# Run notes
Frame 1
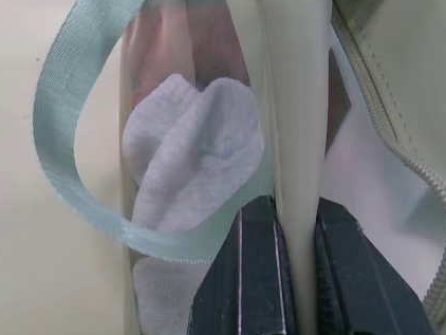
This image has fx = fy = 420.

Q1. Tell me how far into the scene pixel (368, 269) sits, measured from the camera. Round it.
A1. 6 cm, roughly.

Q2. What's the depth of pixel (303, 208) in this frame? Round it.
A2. Close to 7 cm.

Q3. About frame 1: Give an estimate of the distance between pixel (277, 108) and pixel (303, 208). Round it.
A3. ~2 cm

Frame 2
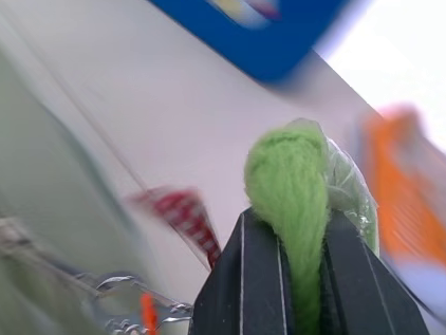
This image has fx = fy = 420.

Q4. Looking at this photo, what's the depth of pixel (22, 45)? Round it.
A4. Looks like 33 cm.

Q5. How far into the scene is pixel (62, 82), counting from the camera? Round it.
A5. 32 cm.

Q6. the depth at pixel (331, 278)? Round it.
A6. Depth: 6 cm.

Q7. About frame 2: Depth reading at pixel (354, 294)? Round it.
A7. I'd say 6 cm.

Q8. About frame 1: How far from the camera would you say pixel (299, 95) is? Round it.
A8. Somewhere near 8 cm.

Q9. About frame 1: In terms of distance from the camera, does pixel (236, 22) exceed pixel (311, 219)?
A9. Yep

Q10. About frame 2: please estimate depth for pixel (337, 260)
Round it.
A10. That's 6 cm.

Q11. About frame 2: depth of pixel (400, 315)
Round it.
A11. It's 6 cm away.

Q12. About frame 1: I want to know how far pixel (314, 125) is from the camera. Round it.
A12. The camera is 8 cm from pixel (314, 125).

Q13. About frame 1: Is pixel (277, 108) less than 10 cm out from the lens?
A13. Yep

